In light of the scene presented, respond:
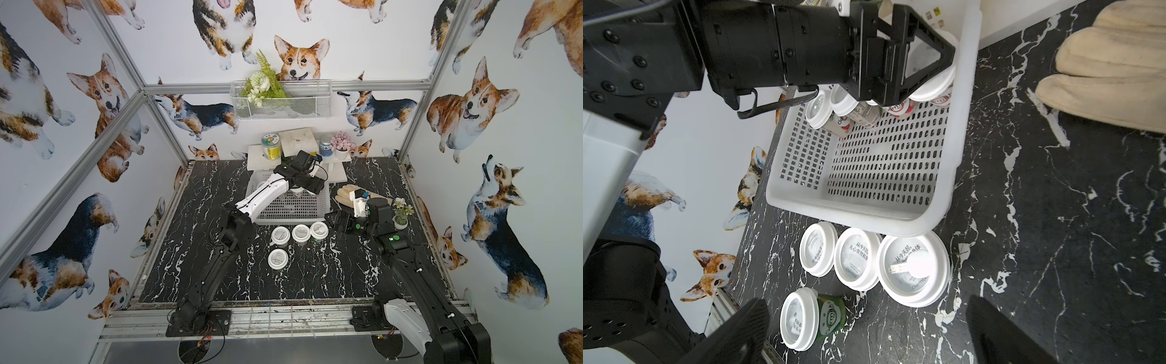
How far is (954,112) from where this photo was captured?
192mm

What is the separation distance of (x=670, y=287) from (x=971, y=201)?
0.84 meters

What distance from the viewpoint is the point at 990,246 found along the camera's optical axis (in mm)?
233

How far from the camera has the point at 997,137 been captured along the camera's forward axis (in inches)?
10.38

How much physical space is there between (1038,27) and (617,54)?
404mm

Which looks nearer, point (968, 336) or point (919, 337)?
point (968, 336)

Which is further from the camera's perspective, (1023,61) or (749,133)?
(749,133)

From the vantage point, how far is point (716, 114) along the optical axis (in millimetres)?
690

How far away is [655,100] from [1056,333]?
0.36m

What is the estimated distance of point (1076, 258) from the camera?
0.19 meters

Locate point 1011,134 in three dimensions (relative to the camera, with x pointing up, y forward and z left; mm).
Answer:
(51, 254, -159)

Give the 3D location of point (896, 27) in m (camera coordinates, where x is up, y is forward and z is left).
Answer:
(0.123, 0.185, -0.019)

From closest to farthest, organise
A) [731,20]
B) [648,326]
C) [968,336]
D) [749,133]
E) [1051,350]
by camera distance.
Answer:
[731,20]
[1051,350]
[968,336]
[648,326]
[749,133]

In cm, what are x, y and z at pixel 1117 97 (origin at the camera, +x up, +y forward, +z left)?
(7.0, 19.8, -21.5)

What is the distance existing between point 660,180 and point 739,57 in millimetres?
662

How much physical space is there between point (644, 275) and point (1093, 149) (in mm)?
501

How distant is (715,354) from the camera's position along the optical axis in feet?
0.19

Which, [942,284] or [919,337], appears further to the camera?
[919,337]

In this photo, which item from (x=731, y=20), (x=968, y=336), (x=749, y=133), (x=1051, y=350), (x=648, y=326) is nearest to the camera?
(x=731, y=20)

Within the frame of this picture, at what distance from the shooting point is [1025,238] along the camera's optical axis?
21.6cm

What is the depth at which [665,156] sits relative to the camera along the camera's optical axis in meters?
0.59

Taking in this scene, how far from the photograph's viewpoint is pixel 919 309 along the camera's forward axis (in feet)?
0.85

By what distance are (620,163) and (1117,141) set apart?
0.42 m
